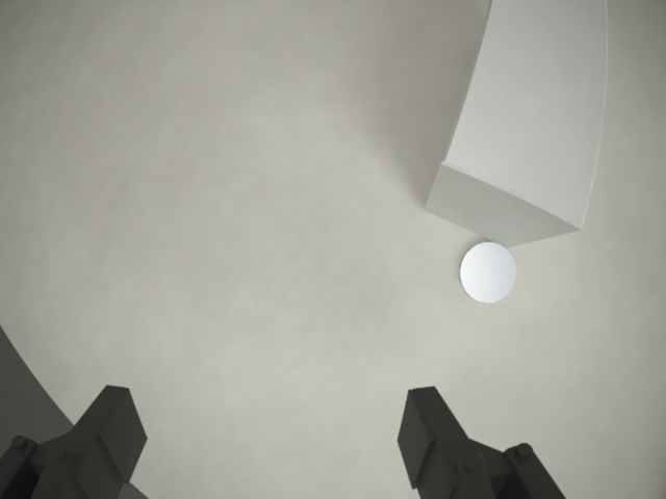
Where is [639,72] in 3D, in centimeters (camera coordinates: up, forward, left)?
(9.6, 12.0, -17.3)

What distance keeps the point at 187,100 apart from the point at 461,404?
20.6cm

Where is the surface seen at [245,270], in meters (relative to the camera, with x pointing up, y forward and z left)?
(-0.010, 0.154, 0.040)

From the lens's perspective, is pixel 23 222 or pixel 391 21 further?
pixel 23 222

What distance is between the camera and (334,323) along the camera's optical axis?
145mm

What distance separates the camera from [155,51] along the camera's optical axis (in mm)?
177

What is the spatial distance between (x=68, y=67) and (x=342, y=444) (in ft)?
1.112

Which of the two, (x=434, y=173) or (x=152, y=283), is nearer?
(x=434, y=173)

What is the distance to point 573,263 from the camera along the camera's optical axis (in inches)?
4.96

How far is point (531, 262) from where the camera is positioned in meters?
0.130

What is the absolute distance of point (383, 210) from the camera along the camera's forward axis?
14.4 centimetres

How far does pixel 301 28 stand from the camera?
0.517 feet

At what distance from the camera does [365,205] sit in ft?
0.478

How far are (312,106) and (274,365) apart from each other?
0.399 ft

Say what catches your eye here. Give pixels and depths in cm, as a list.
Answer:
- coin [487, 272]: 13.2 cm
- box [528, 123]: 7.2 cm

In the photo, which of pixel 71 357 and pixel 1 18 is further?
pixel 1 18

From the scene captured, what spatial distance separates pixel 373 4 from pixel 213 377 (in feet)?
0.689

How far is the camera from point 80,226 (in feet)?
0.589
